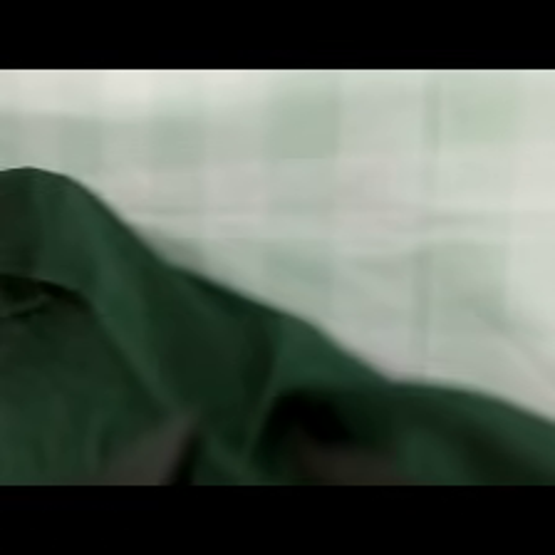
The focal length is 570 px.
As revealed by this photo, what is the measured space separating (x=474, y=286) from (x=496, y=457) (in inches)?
2.91

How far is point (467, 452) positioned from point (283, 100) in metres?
0.190

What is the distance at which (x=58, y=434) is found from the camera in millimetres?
342

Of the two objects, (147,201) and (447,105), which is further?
(147,201)

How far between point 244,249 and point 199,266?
3.2 centimetres

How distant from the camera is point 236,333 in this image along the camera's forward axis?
0.294 m

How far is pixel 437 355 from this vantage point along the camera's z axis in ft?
0.861

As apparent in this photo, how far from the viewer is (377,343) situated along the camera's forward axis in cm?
27.7

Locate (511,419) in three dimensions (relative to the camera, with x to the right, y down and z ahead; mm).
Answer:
(116, 48, 244)

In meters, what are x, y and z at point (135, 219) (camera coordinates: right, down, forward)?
(-0.066, -0.055, 0.353)

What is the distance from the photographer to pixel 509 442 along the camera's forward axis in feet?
0.791

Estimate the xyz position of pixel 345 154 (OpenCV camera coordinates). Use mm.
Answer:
(51, -74, 275)

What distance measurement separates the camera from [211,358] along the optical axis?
29.3cm

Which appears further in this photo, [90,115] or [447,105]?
[90,115]

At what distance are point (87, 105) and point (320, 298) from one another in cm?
19.9

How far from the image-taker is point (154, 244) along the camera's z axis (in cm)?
34.7

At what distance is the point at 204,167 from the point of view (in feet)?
1.048

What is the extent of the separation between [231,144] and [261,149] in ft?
0.063

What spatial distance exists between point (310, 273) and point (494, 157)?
0.099 metres

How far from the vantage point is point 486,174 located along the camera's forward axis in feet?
0.793
